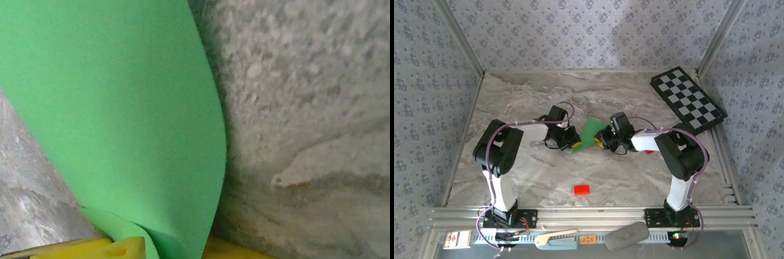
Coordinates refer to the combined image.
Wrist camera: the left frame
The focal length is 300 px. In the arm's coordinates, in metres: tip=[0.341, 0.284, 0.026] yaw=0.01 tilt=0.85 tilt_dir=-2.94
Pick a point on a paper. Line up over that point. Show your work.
Paper: at (95, 81)
Where the gripper would land: (169, 248)
Error right in the picture ≈ -0.031 m
Error up in the picture ≈ 0.047 m
Picture right, in the arm's axes = (cos(yaw), sin(yaw)) = (cos(0.01), sin(0.01)) = (1.000, 0.010)
Picture up, in the arm's axes = (-sin(yaw), cos(yaw)) = (-0.010, 1.000)
Move = error right × picture right + error up × picture up = -0.031 × (1.000, 0.010) + 0.047 × (-0.010, 1.000) = (-0.031, 0.047) m
New position = tip + move = (0.341, 0.284) + (-0.031, 0.047) = (0.310, 0.331) m
Length of the move = √((-0.031)² + 0.047²) = 0.056 m
Already lined up (within 0.02 m)? 0.056 ≥ 0.02, so no
